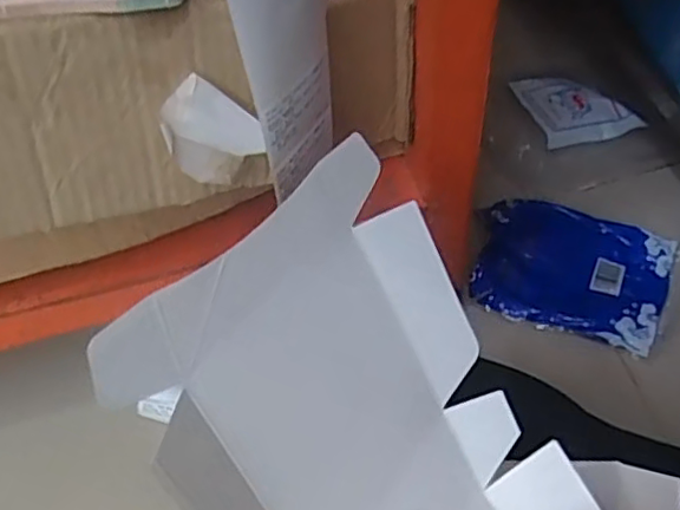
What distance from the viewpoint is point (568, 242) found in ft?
2.41

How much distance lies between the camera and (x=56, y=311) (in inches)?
20.58

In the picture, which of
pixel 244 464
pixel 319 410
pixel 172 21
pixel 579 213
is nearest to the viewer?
pixel 244 464

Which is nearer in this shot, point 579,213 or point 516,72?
point 579,213

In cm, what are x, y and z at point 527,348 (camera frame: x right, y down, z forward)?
(17.9, 9.0, 68.1)

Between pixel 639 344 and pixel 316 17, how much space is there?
1.524 feet

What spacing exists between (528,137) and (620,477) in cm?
45.4

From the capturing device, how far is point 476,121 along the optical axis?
1.578 feet

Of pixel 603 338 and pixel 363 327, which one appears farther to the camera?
pixel 603 338

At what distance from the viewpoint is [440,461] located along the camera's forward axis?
1.166 ft

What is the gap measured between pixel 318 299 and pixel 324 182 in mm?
51

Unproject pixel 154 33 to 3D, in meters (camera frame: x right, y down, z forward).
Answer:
(-0.090, -0.108, 0.353)

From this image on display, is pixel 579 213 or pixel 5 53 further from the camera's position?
pixel 579 213

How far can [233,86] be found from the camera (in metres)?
0.38

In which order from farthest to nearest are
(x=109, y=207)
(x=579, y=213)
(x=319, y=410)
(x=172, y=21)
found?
(x=579, y=213)
(x=109, y=207)
(x=172, y=21)
(x=319, y=410)

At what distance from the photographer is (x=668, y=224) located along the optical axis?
2.437ft

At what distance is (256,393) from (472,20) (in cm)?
24.6

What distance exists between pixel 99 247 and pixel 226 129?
167 millimetres

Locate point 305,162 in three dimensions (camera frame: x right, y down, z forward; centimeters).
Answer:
(-2.0, -5.3, 41.2)

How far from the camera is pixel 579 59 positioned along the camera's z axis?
0.81 metres

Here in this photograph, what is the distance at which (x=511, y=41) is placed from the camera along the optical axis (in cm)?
82.4

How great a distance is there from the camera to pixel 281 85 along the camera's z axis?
35.5 cm

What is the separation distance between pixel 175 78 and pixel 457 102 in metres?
0.18
